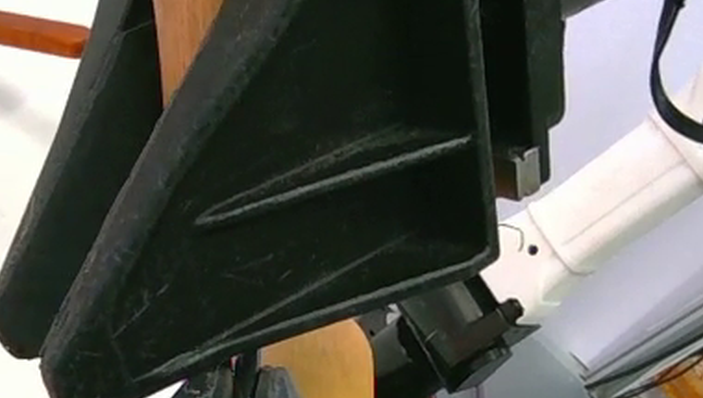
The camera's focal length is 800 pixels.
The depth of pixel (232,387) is 5.2 inches.
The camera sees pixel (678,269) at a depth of 33.6 inches.
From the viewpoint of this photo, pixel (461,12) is 5.2 inches away.
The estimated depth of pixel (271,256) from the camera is 5.3 inches.
